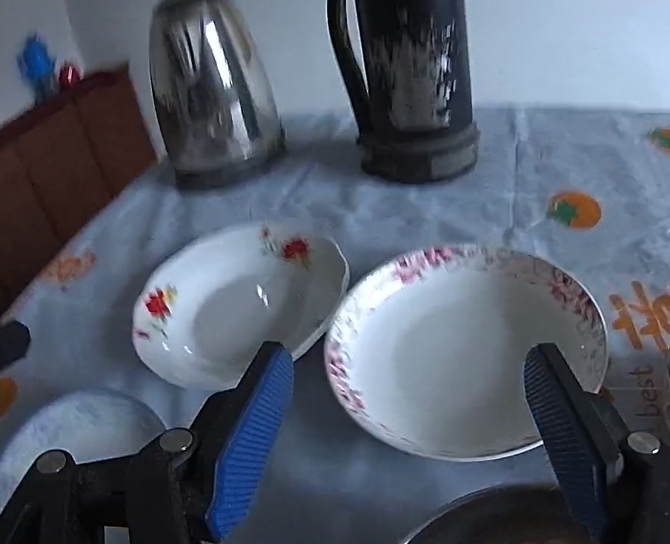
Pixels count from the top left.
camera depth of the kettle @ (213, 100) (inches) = 19.8
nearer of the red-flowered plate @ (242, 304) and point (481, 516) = point (481, 516)
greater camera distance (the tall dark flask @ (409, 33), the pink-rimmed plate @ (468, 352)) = tall dark flask
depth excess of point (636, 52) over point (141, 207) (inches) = 27.1
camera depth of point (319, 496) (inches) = 9.4
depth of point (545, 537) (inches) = 5.8
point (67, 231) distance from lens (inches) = 77.4
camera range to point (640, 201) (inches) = 14.5
